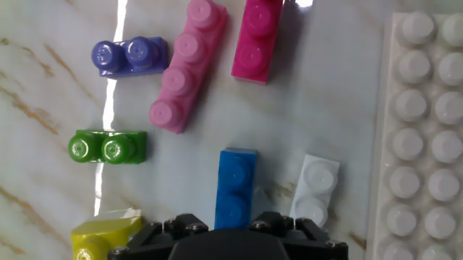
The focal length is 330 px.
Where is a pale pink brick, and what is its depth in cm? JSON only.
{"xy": [187, 66], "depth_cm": 29.9}
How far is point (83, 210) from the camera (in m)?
0.340
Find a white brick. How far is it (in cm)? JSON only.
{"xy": [315, 189], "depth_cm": 28.1}
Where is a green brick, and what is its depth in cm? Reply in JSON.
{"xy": [107, 146], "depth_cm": 29.6}
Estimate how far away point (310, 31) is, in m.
0.313
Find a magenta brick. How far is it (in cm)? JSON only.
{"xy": [256, 37], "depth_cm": 27.0}
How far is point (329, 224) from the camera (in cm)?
31.7
